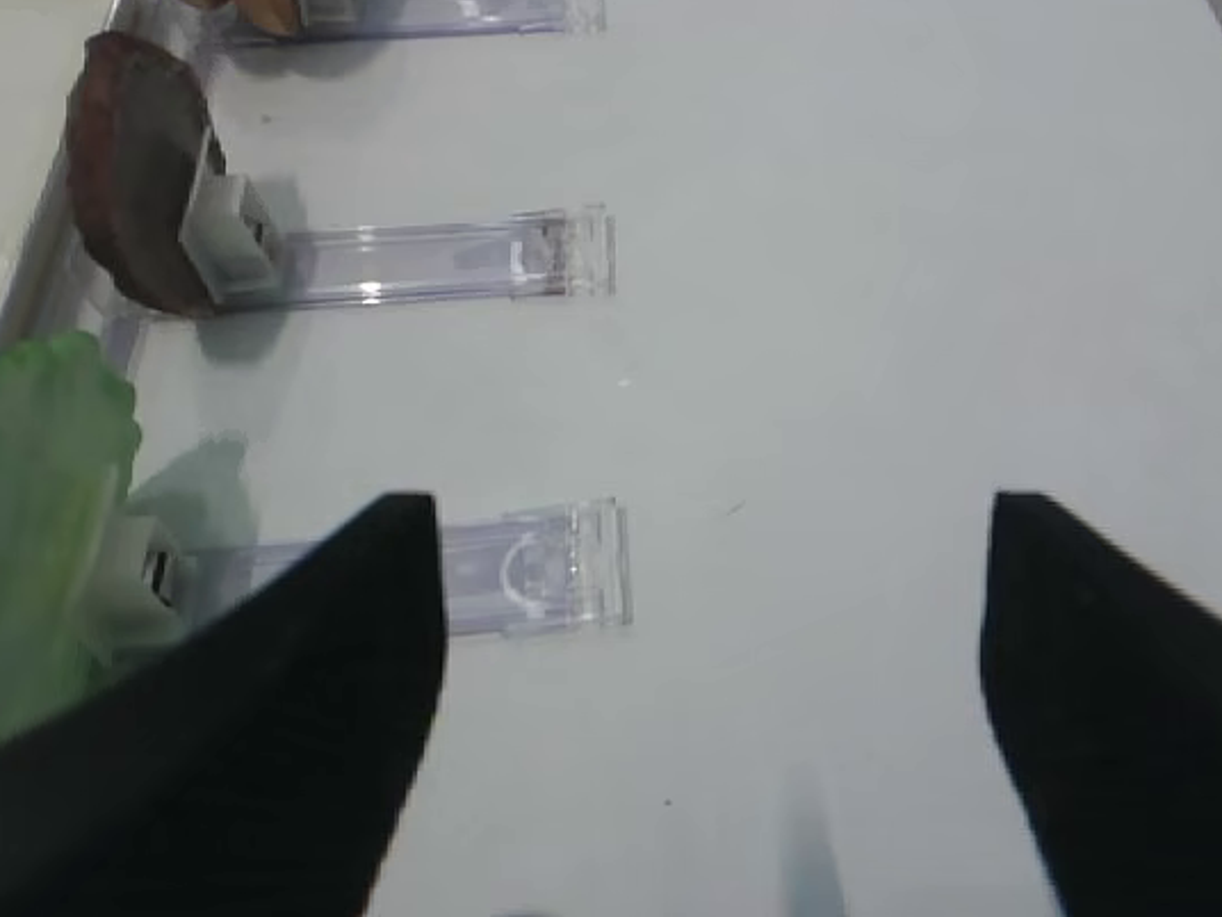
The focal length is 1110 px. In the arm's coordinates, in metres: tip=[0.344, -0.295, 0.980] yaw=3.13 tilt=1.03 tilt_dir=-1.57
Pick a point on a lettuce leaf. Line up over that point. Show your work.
Lettuce leaf: pixel (51, 505)
Going straight down, the gripper lands at: (720, 903)
Gap right in the image ≈ -0.150 m
Gap up in the image ≈ 0.068 m
Image right, in the arm's axes = (cos(yaw), sin(yaw)) = (cos(3.13), sin(3.13)) = (-1.000, 0.012)
Image up, in the arm's axes = (-sin(yaw), cos(yaw)) = (-0.012, -1.000)
Move = gap right * image right + gap up * image up = -0.150 * (-1.000, 0.012) + 0.068 * (-0.012, -1.000) = (0.149, -0.070) m
Goal = tip + move = (0.344, -0.295) + (0.149, -0.070) = (0.493, -0.365) m
Distance to move = sqrt(0.149^2 + (-0.070)^2) = 0.165 m
Lined up to begin with (within 0.02 m)? 0.165 >= 0.02, so no
